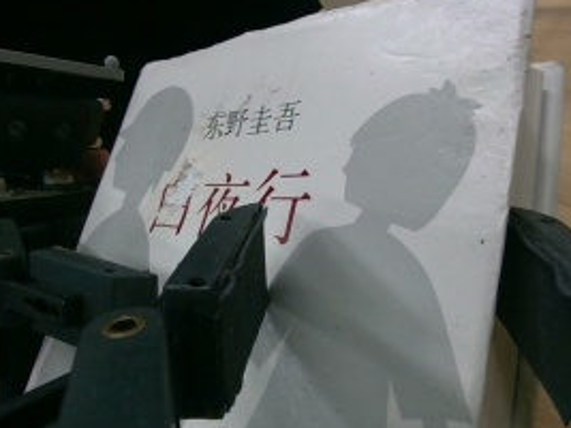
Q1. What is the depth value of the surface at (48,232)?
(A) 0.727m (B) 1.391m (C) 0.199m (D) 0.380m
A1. (C) 0.199m

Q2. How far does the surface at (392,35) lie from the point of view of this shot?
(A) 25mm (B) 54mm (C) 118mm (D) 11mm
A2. (C) 118mm

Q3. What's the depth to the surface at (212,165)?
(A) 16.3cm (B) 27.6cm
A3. (A) 16.3cm

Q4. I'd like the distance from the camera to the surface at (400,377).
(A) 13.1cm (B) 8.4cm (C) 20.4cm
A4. (B) 8.4cm

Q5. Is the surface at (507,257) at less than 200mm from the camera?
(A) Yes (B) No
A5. (A) Yes

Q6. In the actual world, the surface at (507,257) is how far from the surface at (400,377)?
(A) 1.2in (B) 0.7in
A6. (A) 1.2in

